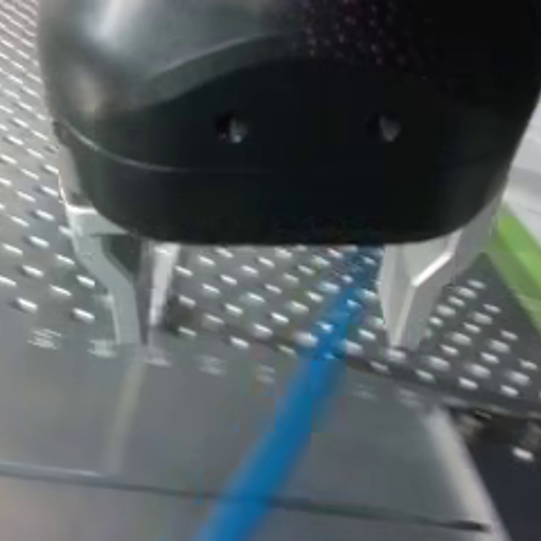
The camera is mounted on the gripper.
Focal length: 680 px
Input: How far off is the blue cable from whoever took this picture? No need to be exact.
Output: 8 inches
